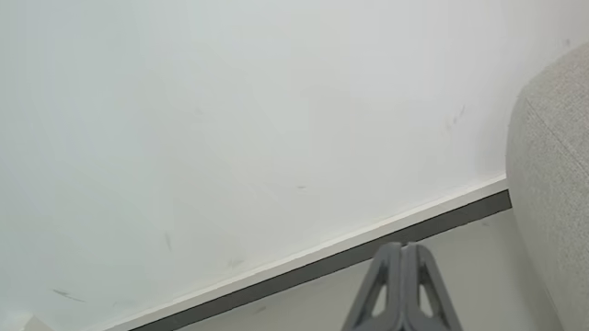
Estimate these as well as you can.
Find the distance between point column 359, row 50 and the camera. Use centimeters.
around 68.2 centimetres
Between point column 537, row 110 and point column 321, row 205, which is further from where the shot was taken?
point column 321, row 205
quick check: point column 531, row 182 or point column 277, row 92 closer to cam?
point column 531, row 182
